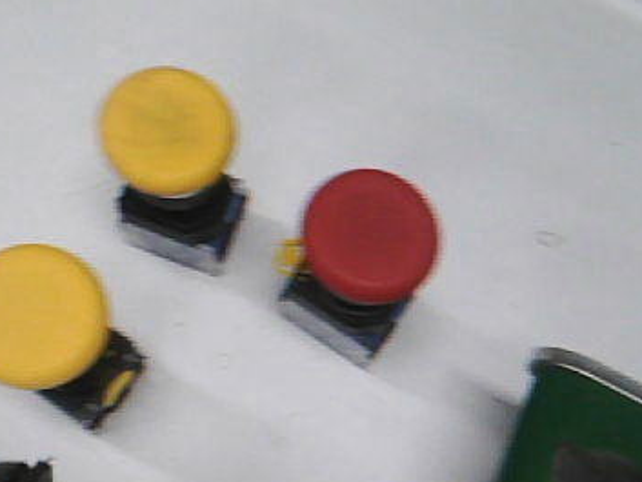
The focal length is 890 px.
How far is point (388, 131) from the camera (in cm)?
33.2
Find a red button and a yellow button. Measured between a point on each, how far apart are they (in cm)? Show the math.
Red button: at (370, 226), depth ≈ 24.0 cm
Yellow button: at (31, 311), depth ≈ 22.7 cm
Gap in the image plane ≈ 9.0 cm
Depth gap = 24.0 − 22.7 = 1.3 cm
Distance = √(gap in the image plane² + depth gap²) = √(9.0² + 1.3²) = 9.1 cm
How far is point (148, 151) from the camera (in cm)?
24.1
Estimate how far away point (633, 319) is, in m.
0.32
